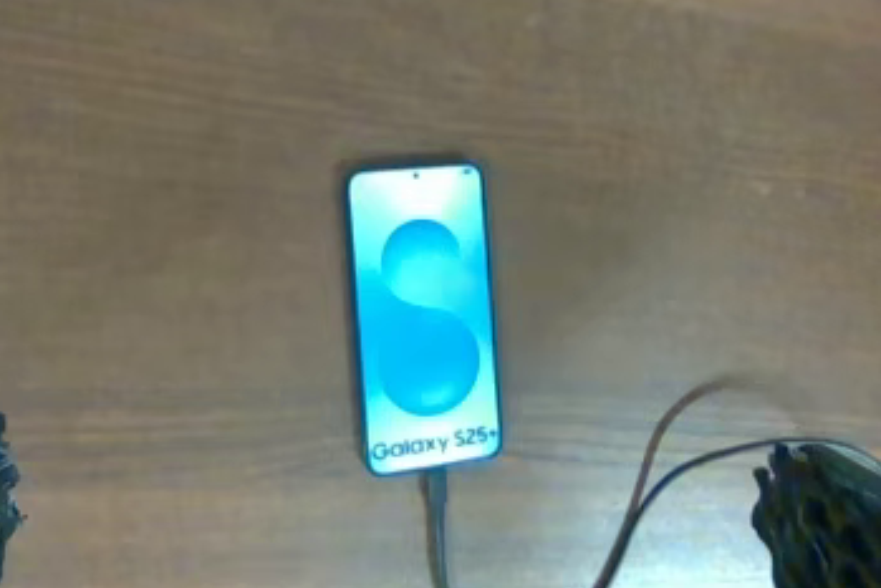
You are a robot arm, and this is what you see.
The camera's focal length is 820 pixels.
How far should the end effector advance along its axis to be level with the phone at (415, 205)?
31.1 cm along the approach axis.
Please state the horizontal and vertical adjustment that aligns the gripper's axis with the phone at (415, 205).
It's 0.6 cm right and 12.2 cm down.
